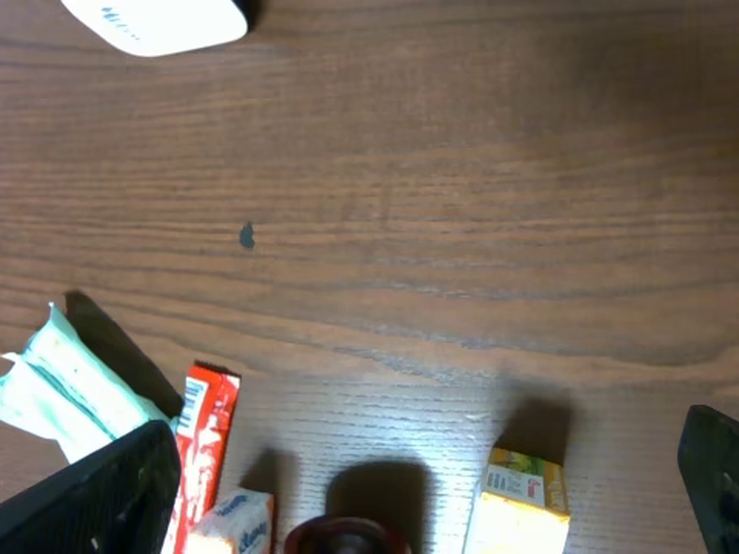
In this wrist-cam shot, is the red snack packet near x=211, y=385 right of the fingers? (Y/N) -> N
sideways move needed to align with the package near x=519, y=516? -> right: 4.3 centimetres
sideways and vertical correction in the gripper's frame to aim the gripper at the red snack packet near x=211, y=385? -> left: 12.4 centimetres / down: 11.3 centimetres
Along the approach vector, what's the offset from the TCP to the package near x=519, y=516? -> 7.6 centimetres
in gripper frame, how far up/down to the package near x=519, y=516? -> down: 10.8 centimetres
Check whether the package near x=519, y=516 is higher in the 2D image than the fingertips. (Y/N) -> N
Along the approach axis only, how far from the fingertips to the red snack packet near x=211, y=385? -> 17.1 centimetres
